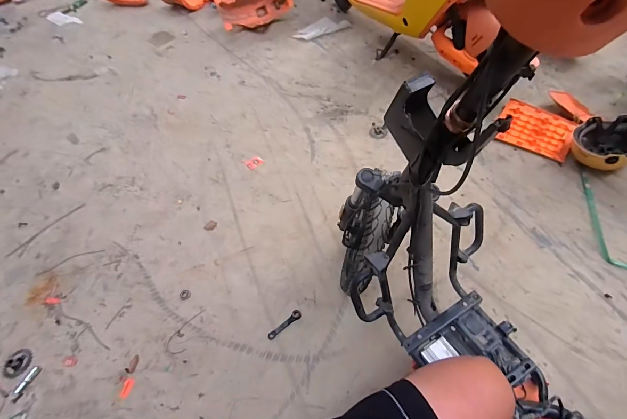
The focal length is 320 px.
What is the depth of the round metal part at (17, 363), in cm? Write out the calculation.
Opposite edges: (30, 350), (4, 377)
Actual span: about 11.9 cm
Span in the image = sqrt((30 - 4)^2 + (377 - 350)^2) = 37 px
Distance = focal length * actual span / span in the image = 320 * 11.9 / 37 = 102.9 cm
